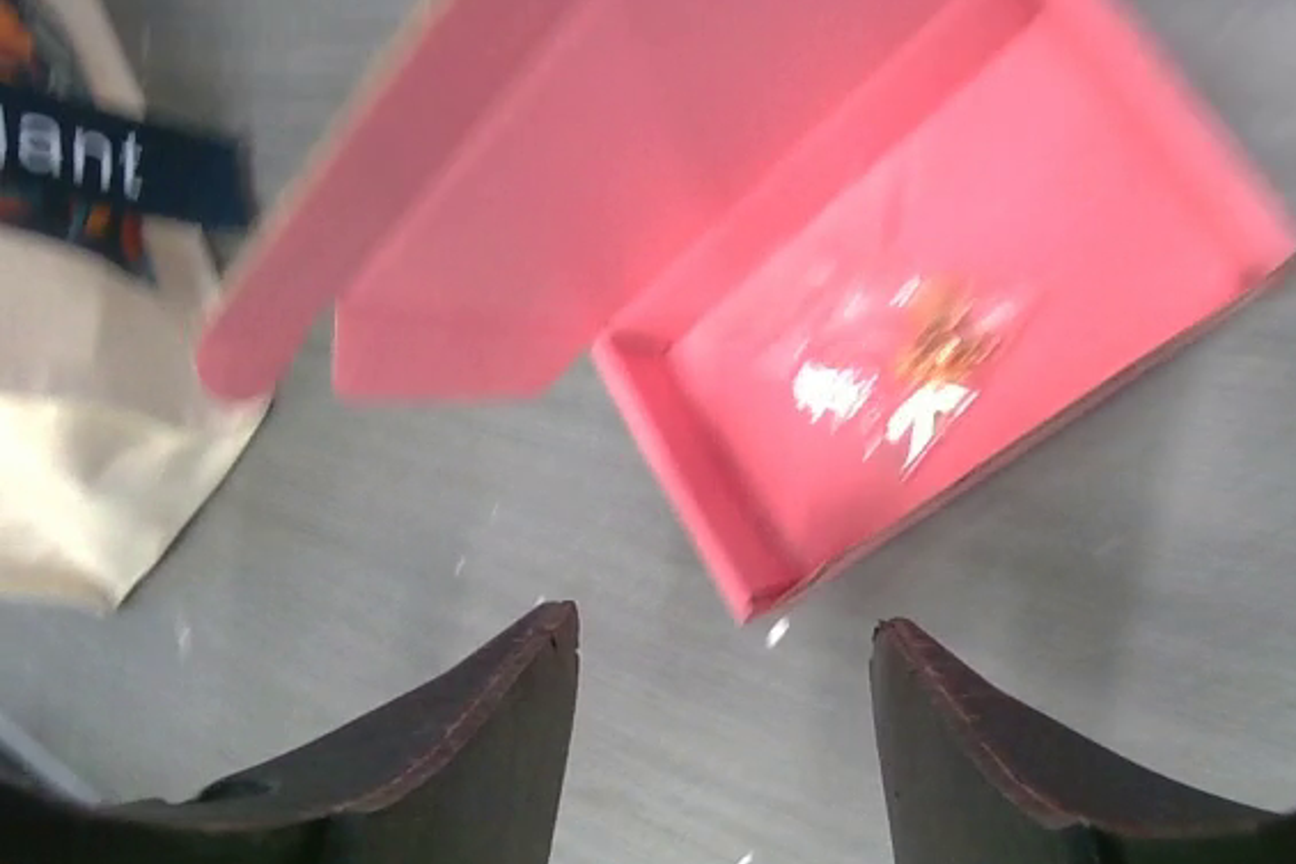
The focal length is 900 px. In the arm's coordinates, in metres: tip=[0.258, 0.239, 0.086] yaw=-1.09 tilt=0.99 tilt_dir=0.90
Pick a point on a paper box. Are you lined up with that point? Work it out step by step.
Paper box: at (609, 166)
Spot straight below the gripper: (889, 602)
Gap right in the image ≈ -0.024 m
Gap up in the image ≈ 0.082 m
Image right, in the arm's axes = (cos(yaw), sin(yaw)) = (cos(-1.09), sin(-1.09)) = (0.462, -0.887)
Image up, in the arm's axes = (-sin(yaw), cos(yaw)) = (0.887, 0.462)
Move = gap right * image right + gap up * image up = -0.024 * (0.462, -0.887) + 0.082 * (0.887, 0.462) = (0.062, 0.059) m
New position = tip + move = (0.258, 0.239) + (0.062, 0.059) = (0.320, 0.298) m
Distance to move = sqrt(0.062^2 + 0.059^2) = 0.086 m
Lined up (within 0.02 m)? 0.086 >= 0.02, so no
